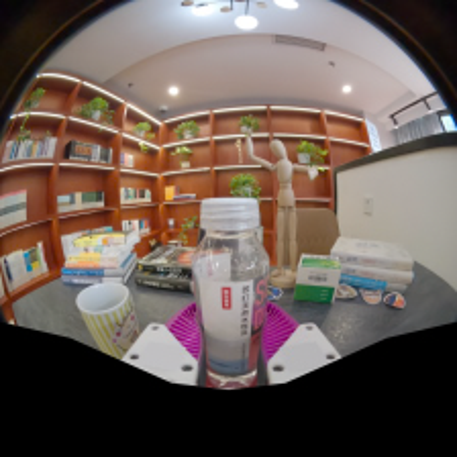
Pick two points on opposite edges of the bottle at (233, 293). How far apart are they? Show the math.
Physical size ≈ 4.3 cm
Edge pixels: (194, 293), (266, 293)
Size in pixels = 266 − 194 = 72 px
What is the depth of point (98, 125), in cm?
114.4
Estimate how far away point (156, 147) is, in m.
2.241
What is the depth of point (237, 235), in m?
0.100
